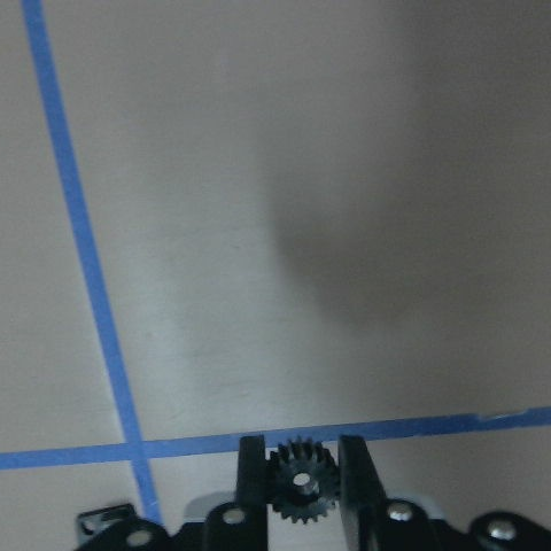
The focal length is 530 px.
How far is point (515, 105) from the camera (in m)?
0.237
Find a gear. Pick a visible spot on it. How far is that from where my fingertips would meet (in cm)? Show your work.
Where the fingertips would meet: at (301, 468), depth ~ 16.0 cm
Gear: at (301, 470), depth ~ 14.1 cm
Forward = object depth - fingertip depth = 14.1 - 16.0 = -1.9 cm
Right of the fingertips ~ -0.2 cm
Down from the fingertips ~ -0.7 cm
Total distance = sqrt(forward**2 + right**2 + down**2) = sqrt((-1.9)**2 + (-0.2)**2 + (-0.7)**2) = 2.0 cm
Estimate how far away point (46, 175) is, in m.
0.263
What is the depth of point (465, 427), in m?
0.266
